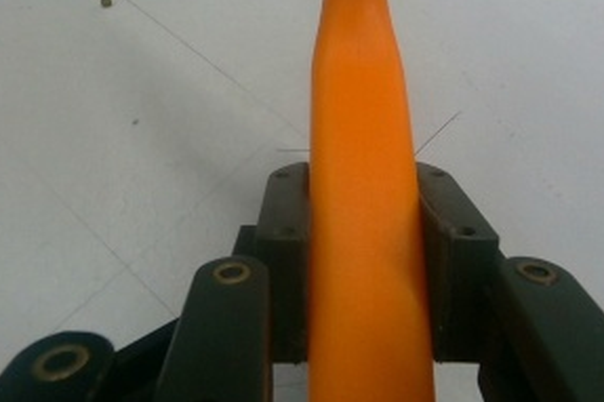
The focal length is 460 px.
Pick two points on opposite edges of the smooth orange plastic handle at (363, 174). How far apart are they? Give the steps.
Actual size ≈ 2.1 cm
Endpoints: (312, 174), (415, 174)
Apparent size = 415 - 312 = 103 px
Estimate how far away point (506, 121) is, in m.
0.226
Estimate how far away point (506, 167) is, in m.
0.213
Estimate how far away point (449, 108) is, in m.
0.226
